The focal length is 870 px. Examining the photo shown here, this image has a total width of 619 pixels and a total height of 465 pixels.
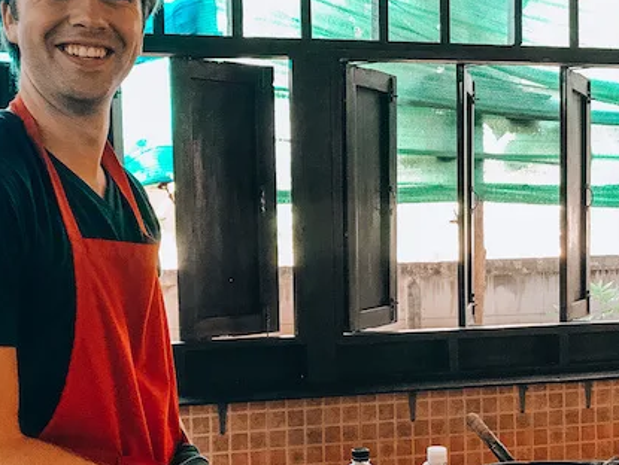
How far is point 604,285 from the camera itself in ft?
26.4

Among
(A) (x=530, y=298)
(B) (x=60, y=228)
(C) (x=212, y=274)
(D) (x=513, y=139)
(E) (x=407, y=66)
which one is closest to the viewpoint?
(B) (x=60, y=228)

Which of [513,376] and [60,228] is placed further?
[513,376]

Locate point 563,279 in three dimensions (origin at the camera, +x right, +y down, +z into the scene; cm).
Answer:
(113, 21, 388)

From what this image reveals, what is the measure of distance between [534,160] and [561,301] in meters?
1.32

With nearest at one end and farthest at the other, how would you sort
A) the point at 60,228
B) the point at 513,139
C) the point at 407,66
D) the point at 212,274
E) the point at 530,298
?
the point at 60,228 → the point at 212,274 → the point at 407,66 → the point at 513,139 → the point at 530,298

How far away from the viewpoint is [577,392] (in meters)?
3.85

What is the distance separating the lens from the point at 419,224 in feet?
14.6

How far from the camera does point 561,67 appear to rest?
3897 mm

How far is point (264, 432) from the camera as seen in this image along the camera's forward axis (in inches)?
137

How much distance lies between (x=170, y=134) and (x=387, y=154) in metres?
0.93

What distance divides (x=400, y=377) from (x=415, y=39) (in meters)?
1.44

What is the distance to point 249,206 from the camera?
3.54 meters

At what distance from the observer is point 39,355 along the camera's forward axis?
1145 mm

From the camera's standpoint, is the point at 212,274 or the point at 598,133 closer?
the point at 212,274

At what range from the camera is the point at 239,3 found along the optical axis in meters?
3.55

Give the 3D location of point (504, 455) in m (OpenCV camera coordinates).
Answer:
(0.53, 0.61, 2.35)

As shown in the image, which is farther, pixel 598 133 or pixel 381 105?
pixel 598 133

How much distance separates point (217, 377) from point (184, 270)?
0.47 metres

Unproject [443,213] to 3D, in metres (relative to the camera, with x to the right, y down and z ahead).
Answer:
(0.61, -0.08, 4.00)

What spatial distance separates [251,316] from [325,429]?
1.82 feet

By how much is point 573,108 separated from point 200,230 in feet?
5.70

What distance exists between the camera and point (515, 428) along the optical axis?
376 cm
